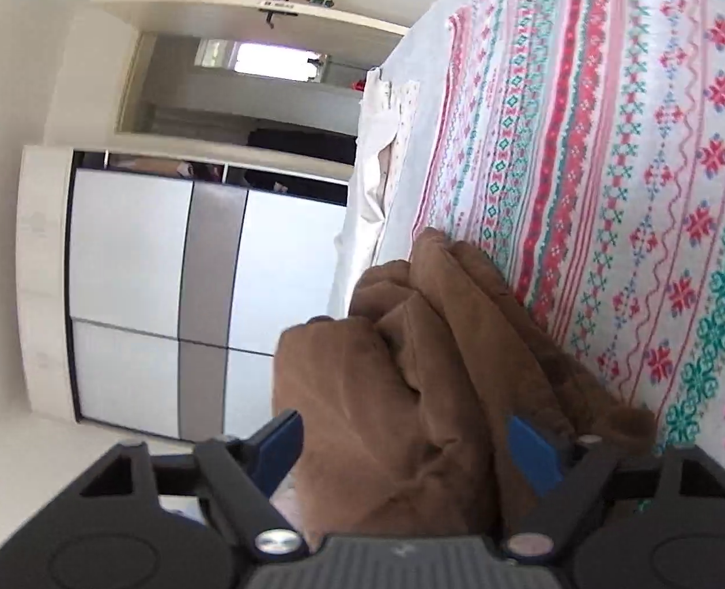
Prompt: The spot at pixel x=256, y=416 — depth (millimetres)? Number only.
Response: 2549

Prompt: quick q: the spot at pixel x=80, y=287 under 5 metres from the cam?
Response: Yes.

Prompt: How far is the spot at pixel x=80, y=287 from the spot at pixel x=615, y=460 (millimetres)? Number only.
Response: 2739

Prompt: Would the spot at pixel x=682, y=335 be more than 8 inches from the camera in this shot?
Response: No.

